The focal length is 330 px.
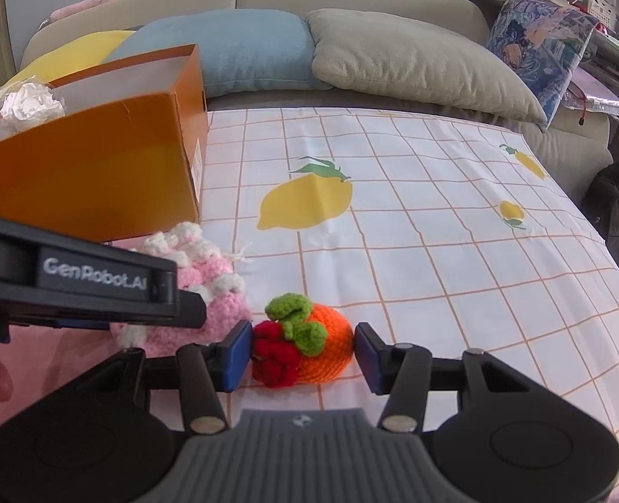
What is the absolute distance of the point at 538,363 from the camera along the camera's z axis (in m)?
0.168

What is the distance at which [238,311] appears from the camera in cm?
16.1

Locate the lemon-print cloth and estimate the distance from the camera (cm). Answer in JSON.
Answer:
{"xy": [419, 230], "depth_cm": 25.6}

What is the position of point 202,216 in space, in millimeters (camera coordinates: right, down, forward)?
(-88, -29, 261)

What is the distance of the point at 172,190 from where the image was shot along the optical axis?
0.722 ft

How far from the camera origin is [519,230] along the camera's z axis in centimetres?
26.1

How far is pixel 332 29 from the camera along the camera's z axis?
17.97 inches

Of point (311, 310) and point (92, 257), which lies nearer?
point (92, 257)

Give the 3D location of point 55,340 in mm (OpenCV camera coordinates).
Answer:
(-172, 60, 166)

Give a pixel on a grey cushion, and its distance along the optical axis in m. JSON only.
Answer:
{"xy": [414, 67], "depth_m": 0.425}

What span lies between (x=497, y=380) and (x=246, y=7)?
1197mm

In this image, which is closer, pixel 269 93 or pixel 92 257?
pixel 92 257

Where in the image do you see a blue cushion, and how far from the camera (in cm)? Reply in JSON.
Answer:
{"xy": [239, 46], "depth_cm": 42.7}

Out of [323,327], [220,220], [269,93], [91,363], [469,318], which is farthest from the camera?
[269,93]

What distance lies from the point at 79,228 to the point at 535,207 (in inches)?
17.44

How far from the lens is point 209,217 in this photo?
260 mm

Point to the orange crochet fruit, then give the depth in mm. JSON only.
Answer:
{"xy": [309, 343], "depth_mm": 126}

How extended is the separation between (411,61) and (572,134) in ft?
1.577

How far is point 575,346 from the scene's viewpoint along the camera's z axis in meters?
0.173

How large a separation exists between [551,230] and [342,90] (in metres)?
0.367

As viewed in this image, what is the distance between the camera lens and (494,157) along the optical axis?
36.6cm
